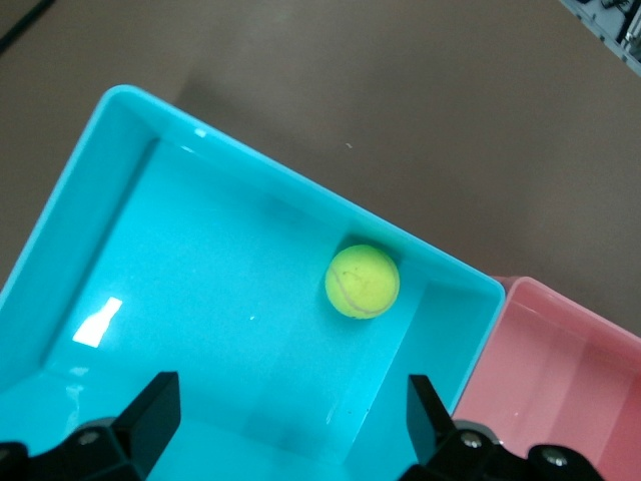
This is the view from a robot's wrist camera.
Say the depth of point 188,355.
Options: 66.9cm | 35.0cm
35.0cm
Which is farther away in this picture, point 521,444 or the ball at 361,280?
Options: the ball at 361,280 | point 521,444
point 521,444
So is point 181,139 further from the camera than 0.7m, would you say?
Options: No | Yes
No
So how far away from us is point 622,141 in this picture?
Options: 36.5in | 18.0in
18.0in
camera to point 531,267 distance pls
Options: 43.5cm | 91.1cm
43.5cm
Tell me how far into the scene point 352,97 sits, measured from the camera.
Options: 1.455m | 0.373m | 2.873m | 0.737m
0.373m
